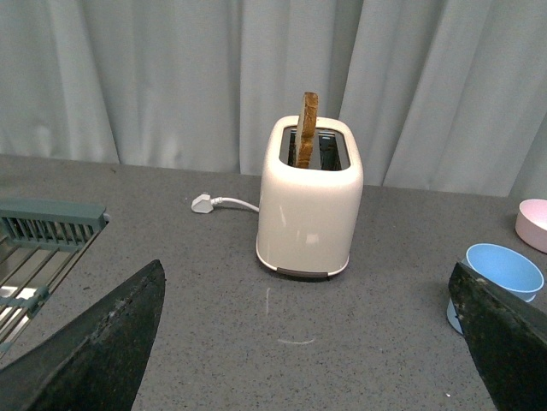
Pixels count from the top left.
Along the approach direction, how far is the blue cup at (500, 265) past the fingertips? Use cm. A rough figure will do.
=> 25 cm.
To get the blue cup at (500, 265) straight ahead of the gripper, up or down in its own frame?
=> Down.
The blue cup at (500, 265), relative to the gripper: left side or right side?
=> Right.
